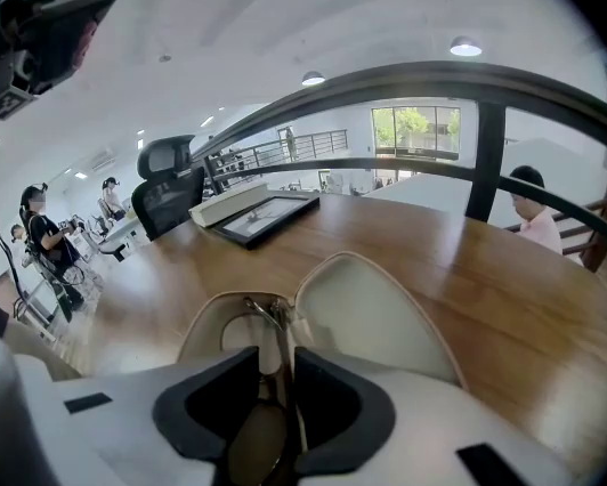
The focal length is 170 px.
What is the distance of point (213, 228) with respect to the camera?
365 mm

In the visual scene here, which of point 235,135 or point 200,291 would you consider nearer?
point 200,291

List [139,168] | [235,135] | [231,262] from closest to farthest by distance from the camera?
1. [231,262]
2. [139,168]
3. [235,135]

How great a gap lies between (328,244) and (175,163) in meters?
0.801

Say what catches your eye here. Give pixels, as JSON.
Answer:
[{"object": "folded glasses", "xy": [270, 340]}]

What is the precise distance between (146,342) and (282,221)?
0.281 meters

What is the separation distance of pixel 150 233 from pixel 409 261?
917 millimetres

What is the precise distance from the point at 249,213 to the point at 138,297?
289 mm

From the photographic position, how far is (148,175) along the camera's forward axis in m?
0.522

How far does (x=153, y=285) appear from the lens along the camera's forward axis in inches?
9.26

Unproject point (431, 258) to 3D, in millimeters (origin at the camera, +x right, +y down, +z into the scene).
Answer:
(151, 15, 182)

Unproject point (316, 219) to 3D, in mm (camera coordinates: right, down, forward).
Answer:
(24, -43, 315)

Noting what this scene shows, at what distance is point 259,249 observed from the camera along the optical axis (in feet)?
0.868

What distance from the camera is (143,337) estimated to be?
14.4cm

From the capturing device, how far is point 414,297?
14.5cm

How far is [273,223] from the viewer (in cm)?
30.6

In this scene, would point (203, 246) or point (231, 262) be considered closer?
point (231, 262)

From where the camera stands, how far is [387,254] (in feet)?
0.660
